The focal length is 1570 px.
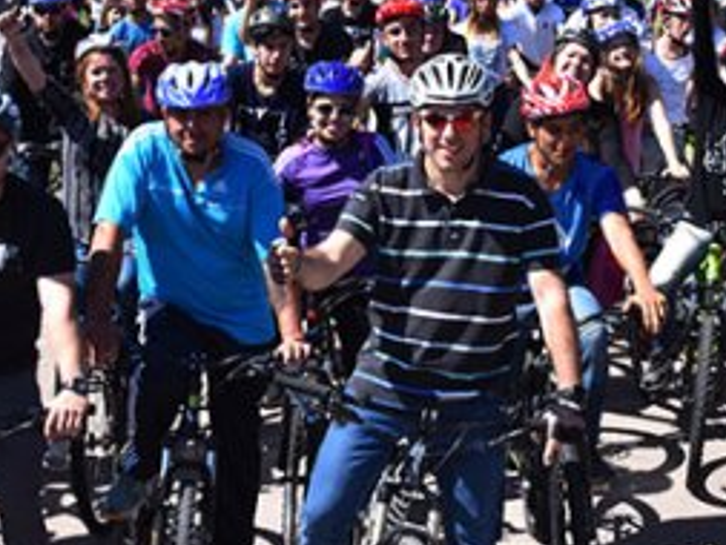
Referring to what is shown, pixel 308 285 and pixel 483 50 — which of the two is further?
pixel 483 50

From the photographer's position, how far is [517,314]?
4876 mm

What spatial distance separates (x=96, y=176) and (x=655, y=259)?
270cm

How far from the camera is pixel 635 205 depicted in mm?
7137

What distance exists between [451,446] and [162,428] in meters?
1.34

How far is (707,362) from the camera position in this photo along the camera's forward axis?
6692 millimetres

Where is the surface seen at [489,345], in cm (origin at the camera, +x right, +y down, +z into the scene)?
(37, 21, 457)

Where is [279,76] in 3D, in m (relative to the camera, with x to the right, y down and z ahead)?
(-0.41, -0.97, 7.75)

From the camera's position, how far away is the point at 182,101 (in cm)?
523

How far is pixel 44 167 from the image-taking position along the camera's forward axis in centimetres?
921

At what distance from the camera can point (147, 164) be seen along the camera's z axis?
5402 mm

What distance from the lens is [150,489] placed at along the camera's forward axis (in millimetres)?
5416

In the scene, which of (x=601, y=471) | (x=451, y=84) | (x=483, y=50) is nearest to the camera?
(x=451, y=84)

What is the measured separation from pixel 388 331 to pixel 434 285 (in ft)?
0.71

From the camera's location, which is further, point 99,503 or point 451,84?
point 99,503

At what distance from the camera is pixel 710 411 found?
276 inches

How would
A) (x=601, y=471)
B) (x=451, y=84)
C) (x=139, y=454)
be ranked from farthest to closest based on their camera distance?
(x=601, y=471)
(x=139, y=454)
(x=451, y=84)

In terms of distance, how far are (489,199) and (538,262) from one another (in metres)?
0.23

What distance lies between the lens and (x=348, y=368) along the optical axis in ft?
21.5

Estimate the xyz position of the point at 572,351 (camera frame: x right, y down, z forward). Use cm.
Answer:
(61, 23, 456)

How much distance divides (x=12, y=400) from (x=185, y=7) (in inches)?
258

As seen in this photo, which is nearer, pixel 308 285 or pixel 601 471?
pixel 308 285

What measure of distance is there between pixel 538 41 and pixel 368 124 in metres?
3.70
